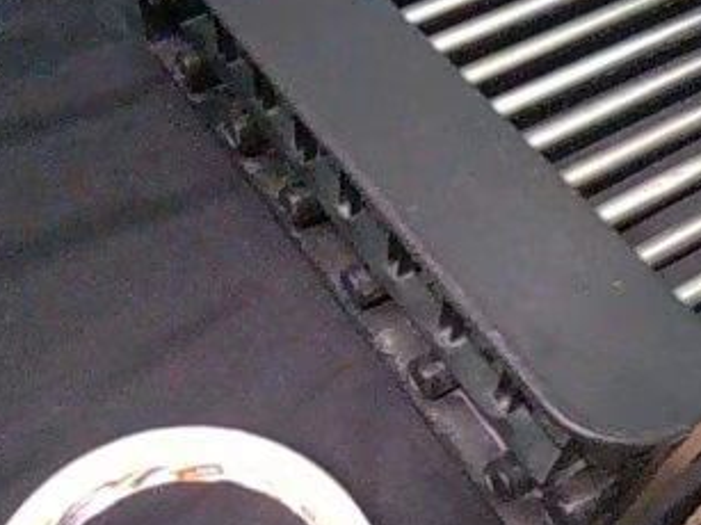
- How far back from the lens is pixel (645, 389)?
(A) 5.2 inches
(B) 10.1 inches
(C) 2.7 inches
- A
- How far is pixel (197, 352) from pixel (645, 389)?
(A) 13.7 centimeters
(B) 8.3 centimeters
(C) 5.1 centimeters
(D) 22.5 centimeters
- A
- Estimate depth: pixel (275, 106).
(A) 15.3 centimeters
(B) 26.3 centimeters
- B
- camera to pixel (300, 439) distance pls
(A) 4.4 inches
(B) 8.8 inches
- B
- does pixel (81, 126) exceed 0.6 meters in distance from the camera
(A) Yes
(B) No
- B
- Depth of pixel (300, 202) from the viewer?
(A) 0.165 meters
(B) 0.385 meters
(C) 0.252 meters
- C
